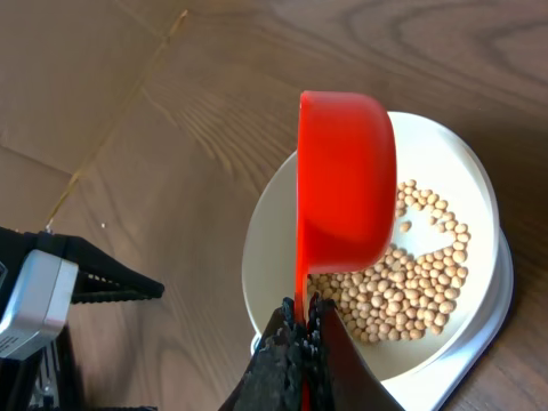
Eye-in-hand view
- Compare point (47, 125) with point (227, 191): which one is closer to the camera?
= point (227, 191)
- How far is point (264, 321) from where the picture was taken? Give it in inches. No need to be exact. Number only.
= 10
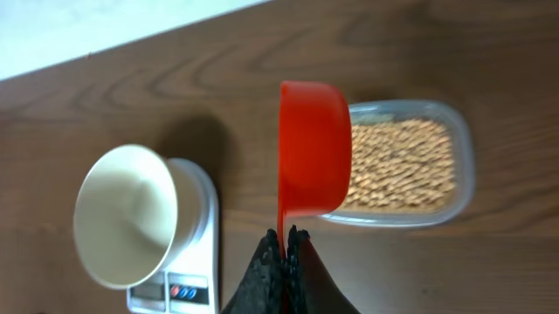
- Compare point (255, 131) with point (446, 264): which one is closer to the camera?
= point (446, 264)
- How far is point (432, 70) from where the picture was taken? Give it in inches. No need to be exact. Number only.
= 13
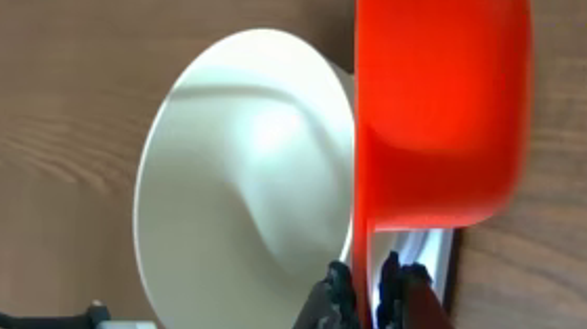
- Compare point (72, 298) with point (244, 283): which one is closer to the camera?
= point (244, 283)
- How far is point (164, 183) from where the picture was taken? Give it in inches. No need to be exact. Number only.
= 16
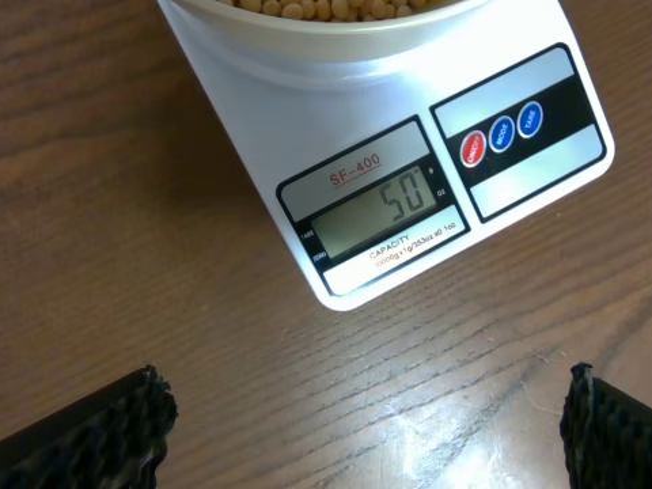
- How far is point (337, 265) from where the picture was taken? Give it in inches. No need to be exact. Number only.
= 7
